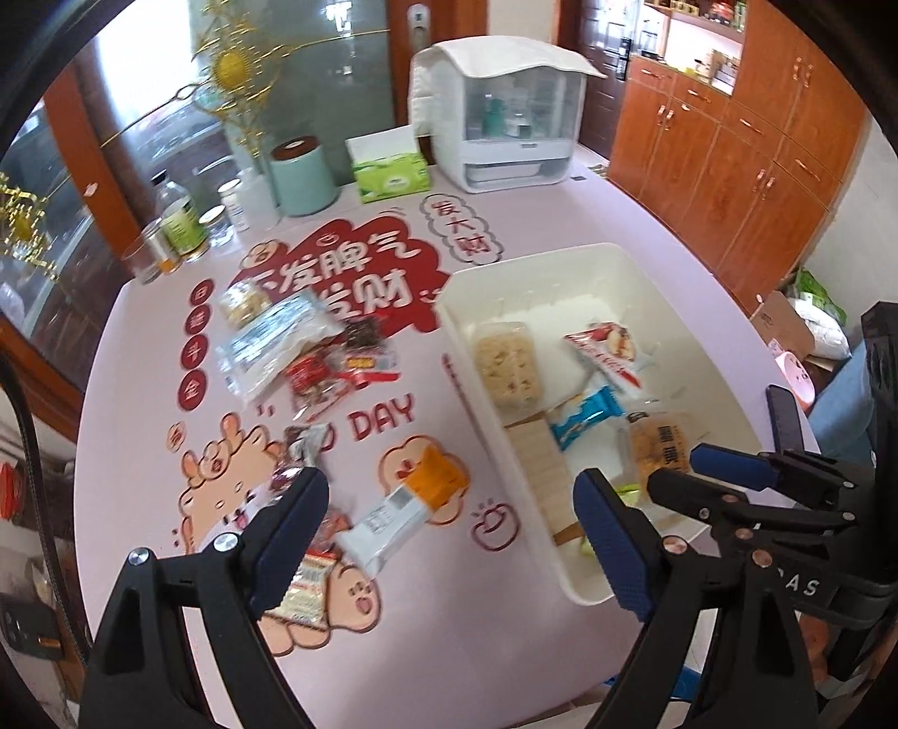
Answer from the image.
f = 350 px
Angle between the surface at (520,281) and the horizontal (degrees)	87
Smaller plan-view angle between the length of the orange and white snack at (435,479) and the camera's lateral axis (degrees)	47
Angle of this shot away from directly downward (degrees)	33
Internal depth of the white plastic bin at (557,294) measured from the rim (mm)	84
